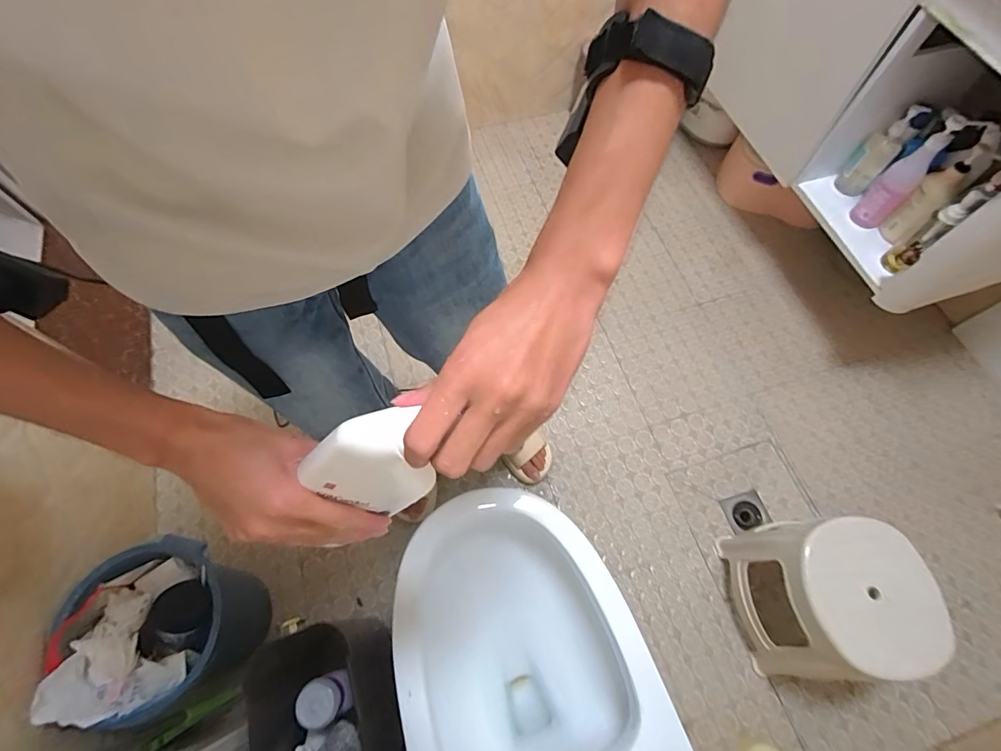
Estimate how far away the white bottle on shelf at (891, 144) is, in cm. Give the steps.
Opposite edges: (839, 193), (927, 105)
Physical size ≈ 29.1 cm
Size in the image = √((927 - 839)² + (193 - 105)²) = 124 px
Focal length ≈ 470 px
Distance = focal length · physical size / size in the image = 470 · 29.1 / 124 = 110.3 cm
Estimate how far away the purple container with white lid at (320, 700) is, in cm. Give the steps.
Opposite edges: (322, 675), (322, 730)
Physical size ≈ 8.8 cm
Size in the image = 730 - 675 = 55 px
Distance = focal length · physical size / size in the image = 470 · 8.8 / 55 = 75.2 cm
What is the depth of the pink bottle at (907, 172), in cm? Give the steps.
Opposite edges: (950, 129), (854, 225)
Physical size ≈ 29.8 cm
Size in the image = √((950 - 854)² + (225 - 129)²) = 136 px
Distance = focal length · physical size / size in the image = 470 · 29.8 / 136 = 103.0 cm
